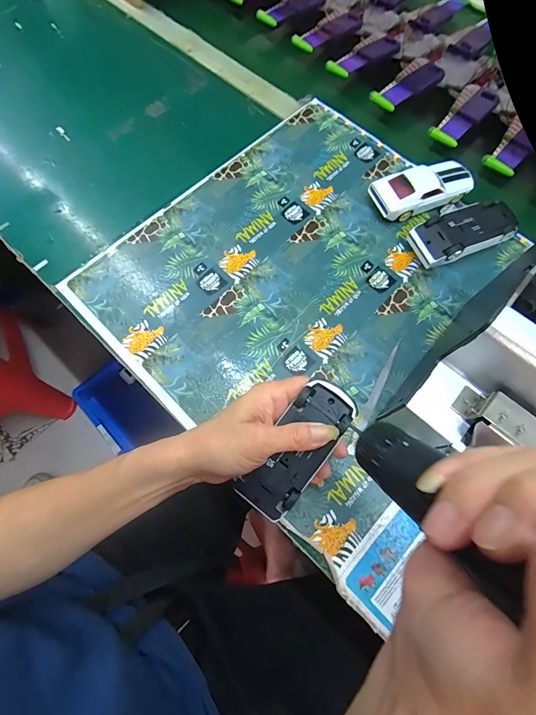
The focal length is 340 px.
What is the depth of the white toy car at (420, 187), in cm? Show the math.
Edges: (374, 205), (470, 172)
Real span ≈ 12.7 cm
Apparent span = √((470 - 374)² + (205 - 172)²) = 102 px
Depth = focal length × real span / apparent span = 340 × 12.7 / 102 = 42.3 cm
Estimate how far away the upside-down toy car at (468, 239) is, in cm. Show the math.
Edges: (414, 252), (513, 212)
Real span ≈ 12.7 cm
Apparent span = √((513 - 414)² + (252 - 212)²) = 107 px
Depth = focal length × real span / apparent span = 340 × 12.7 / 107 = 40.4 cm
